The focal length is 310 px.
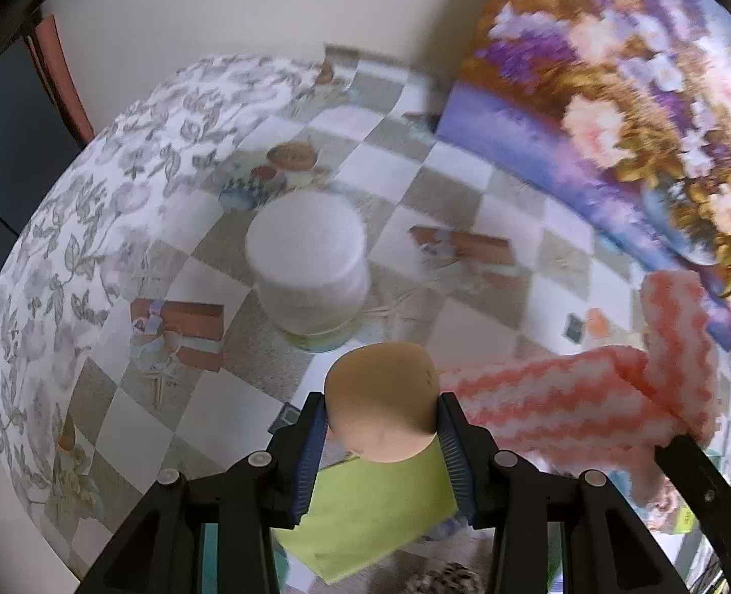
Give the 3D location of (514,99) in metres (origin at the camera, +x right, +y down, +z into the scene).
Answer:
(0.143, -0.200, 0.237)

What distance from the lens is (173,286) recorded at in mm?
219

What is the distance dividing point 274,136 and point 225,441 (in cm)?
29.0

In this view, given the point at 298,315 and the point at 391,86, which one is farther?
the point at 391,86

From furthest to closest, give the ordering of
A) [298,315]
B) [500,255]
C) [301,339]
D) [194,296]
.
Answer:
[500,255], [194,296], [301,339], [298,315]

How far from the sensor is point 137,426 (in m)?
0.173

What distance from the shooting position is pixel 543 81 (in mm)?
209

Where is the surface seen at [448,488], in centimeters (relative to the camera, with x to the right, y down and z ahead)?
(5.5, 12.8, 17.5)

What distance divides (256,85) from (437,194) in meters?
0.303

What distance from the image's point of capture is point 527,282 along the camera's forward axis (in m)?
0.243

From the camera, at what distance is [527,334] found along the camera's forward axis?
0.224 m

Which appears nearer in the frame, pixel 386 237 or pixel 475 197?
pixel 386 237

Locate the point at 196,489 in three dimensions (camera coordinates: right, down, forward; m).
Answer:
(-0.047, 0.051, 0.064)

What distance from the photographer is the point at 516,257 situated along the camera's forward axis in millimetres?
251

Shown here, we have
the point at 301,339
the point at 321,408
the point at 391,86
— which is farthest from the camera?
the point at 391,86

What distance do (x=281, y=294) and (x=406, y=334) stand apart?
0.117 meters

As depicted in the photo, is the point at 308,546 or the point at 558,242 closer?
the point at 308,546

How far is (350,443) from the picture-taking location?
4.41 inches

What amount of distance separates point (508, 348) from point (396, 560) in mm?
178

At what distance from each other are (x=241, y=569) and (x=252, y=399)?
16.3cm

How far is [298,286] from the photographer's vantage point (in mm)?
117

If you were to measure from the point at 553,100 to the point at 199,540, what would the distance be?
1.251 ft

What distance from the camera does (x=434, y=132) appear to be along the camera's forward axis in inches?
12.26
